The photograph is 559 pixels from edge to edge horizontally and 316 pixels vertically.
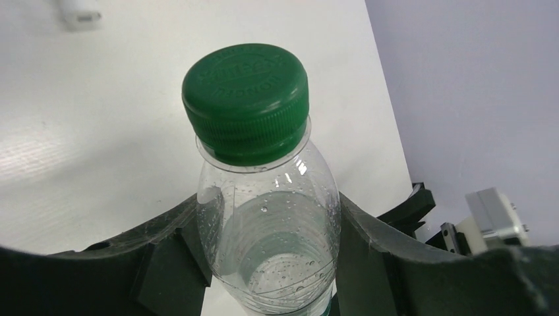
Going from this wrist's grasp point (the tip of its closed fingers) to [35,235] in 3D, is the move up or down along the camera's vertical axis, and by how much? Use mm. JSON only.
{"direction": "down", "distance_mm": 46}

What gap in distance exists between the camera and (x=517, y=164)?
64.3 cm

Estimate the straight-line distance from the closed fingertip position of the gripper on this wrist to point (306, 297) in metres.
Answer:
0.052

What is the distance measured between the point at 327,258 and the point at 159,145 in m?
0.253

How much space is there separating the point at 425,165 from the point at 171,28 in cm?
70.0

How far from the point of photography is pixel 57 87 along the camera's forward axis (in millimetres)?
254

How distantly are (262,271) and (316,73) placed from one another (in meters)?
0.449

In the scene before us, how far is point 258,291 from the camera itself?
0.121m

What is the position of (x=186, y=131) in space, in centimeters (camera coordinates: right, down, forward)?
(-11.4, -3.5, 33.6)

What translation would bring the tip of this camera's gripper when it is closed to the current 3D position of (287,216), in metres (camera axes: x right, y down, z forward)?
(0.006, 0.004, -0.045)

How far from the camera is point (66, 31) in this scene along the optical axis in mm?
261

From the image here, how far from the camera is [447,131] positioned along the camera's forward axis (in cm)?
69.8

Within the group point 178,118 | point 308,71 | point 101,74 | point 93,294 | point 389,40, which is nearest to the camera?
point 93,294

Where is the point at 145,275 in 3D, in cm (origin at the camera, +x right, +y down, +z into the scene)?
(-3.2, 2.7, 6.6)

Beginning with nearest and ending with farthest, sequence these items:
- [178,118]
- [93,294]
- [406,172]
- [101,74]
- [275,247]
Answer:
[93,294] → [275,247] → [101,74] → [178,118] → [406,172]

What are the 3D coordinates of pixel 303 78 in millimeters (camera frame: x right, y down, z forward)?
(6, -24, 82)

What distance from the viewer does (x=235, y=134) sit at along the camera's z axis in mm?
78

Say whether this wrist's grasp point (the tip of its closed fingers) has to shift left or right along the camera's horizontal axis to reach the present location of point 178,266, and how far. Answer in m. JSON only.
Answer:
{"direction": "left", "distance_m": 0.027}

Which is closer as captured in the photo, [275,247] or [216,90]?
[216,90]

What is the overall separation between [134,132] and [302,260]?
25.3 cm

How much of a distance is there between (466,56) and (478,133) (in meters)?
0.182

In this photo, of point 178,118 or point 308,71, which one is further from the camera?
point 308,71

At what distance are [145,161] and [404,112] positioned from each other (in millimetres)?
641

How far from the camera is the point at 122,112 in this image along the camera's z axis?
0.951ft

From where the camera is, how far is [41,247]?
0.240m

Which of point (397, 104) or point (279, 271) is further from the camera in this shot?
point (397, 104)

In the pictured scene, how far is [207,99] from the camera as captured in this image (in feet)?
0.252
